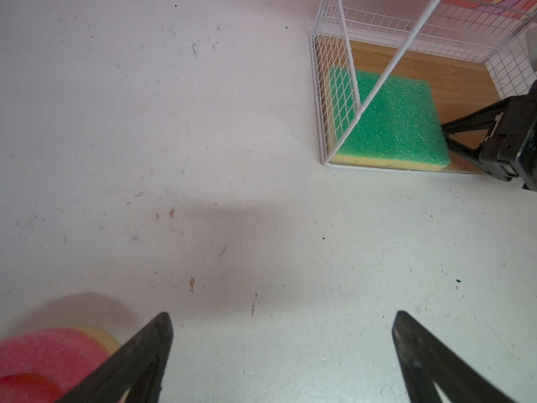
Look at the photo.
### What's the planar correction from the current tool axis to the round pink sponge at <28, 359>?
Move the gripper 14.8 cm left and 5.0 cm down.

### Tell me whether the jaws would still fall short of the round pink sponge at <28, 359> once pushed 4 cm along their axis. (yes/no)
No

